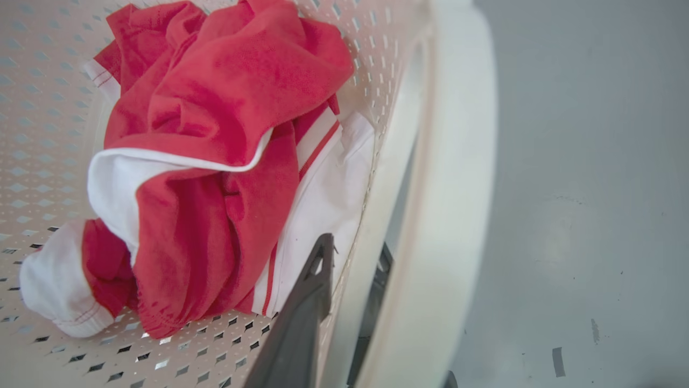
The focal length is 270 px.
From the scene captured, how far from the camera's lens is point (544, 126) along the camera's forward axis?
166 mm

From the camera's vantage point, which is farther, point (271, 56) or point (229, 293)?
point (229, 293)

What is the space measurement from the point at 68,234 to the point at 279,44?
5.86 inches

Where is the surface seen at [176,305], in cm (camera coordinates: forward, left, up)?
(15.3, 9.9, -5.4)

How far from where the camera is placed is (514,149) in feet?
0.57

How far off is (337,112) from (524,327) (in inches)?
7.67

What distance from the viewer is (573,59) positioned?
0.16 meters

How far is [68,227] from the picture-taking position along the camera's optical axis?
0.14 meters

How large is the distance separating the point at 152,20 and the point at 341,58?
14.8cm

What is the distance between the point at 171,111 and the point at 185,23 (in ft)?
0.27

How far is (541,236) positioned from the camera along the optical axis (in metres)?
0.17

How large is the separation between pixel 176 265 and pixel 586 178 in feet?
0.83

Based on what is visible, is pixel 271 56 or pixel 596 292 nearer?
pixel 271 56

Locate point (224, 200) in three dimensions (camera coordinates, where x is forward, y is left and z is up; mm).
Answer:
(153, 70, 8)

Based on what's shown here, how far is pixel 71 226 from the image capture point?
14.1cm

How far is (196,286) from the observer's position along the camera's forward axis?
0.524 ft

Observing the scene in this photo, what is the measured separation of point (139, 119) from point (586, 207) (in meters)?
0.32

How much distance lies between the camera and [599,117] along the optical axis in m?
0.16

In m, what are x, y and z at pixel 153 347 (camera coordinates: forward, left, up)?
(0.152, 0.113, -0.079)

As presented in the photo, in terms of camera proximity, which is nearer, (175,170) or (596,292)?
(175,170)

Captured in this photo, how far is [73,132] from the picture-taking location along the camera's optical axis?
182 mm
